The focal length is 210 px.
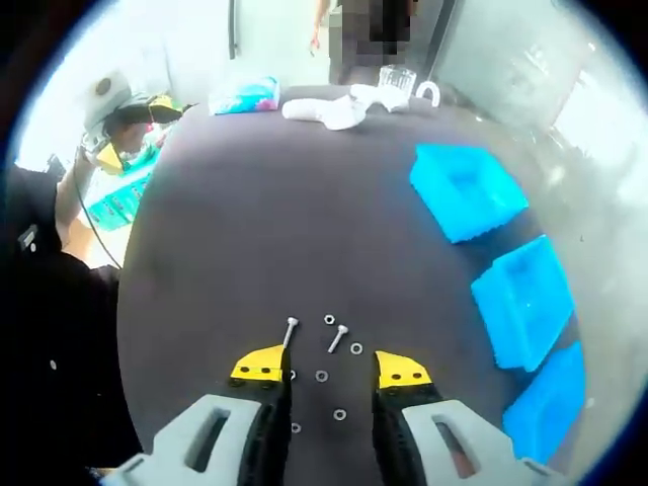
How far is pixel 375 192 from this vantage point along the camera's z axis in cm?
24.5

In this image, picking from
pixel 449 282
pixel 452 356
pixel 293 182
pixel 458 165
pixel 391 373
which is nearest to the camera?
pixel 391 373

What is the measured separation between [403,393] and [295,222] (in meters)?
0.180

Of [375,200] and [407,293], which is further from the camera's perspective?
[375,200]

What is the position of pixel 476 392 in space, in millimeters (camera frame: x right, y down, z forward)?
(141, 143, 144)

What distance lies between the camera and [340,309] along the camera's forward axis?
176 mm

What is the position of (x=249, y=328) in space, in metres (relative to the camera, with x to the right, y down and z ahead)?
(-0.071, 0.065, 0.158)

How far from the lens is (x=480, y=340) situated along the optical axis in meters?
0.172

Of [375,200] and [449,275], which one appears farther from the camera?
[375,200]

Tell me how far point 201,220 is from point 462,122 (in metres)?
0.633

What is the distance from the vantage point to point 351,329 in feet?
0.553

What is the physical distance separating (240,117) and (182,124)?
0.144 m

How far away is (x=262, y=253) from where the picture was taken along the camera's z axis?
0.191 m

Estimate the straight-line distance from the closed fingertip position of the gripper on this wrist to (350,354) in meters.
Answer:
0.042

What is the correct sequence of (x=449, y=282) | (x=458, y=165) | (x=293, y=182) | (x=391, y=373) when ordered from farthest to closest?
(x=458, y=165) > (x=293, y=182) > (x=449, y=282) > (x=391, y=373)

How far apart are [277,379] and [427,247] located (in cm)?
19.8

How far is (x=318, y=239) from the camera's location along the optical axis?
0.206m

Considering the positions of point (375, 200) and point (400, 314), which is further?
point (375, 200)

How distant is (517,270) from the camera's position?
8.50 inches

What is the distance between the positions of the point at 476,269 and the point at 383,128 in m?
0.279

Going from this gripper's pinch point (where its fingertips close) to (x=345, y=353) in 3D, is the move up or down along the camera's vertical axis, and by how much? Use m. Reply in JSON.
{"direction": "down", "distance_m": 0.029}

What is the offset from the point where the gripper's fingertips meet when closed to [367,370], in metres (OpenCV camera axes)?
(0.014, 0.042, 0.026)

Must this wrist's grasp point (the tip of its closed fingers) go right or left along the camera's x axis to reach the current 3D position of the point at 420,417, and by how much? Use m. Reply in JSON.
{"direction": "right", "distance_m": 0.017}

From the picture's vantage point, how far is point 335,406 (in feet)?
0.445

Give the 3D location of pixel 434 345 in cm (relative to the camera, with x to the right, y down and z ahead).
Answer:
(9.0, 8.8, 16.7)

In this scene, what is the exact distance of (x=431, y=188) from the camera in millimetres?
230

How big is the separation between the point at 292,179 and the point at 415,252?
6.36 inches
